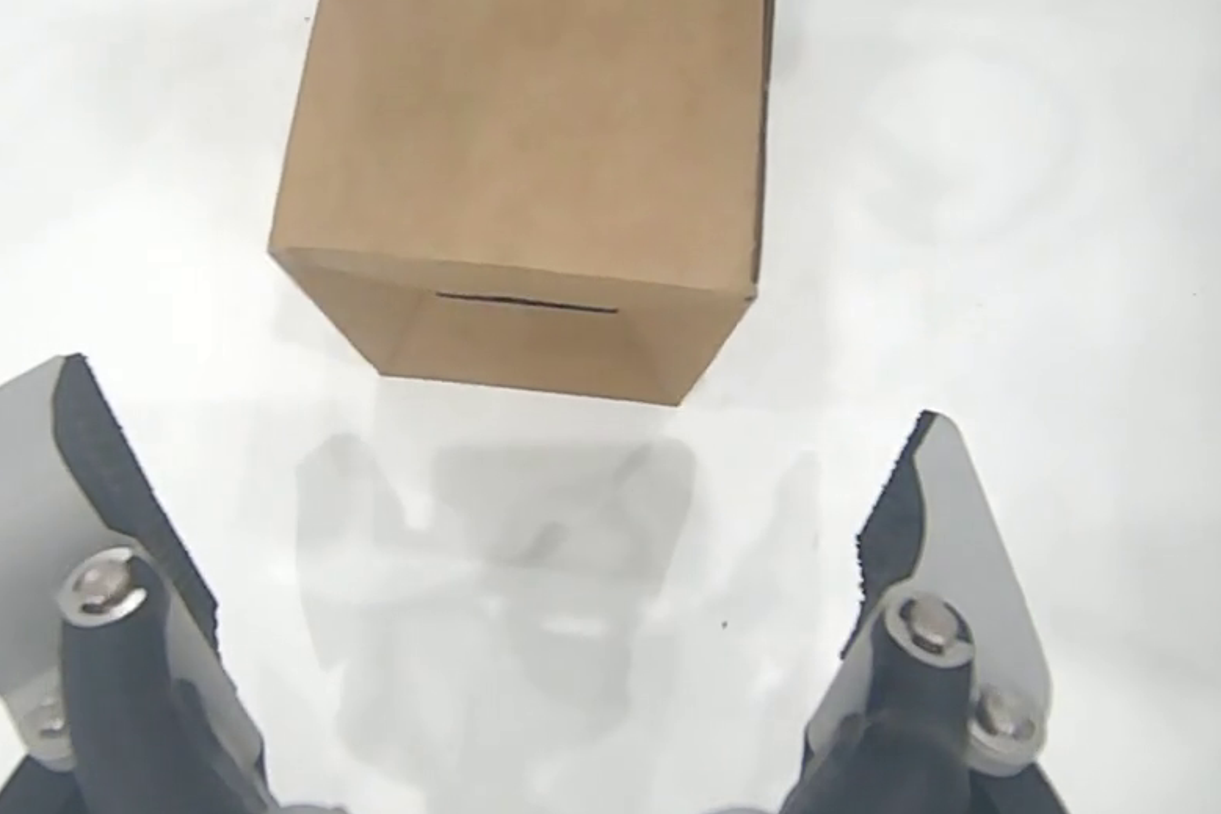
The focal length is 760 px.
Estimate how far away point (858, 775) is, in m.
0.069
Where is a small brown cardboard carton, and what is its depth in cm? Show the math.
Pixel: (521, 176)
Edges: (301, 78), (764, 113)
Apparent span = sqrt((764 - 301)^2 + (113 - 78)^2) = 464 px
True span ≈ 8.1 cm
Depth = focal length * true span / apparent span = 760 * 8.1 / 464 = 13.3 cm
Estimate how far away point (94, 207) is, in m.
0.215
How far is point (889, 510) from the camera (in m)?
0.106
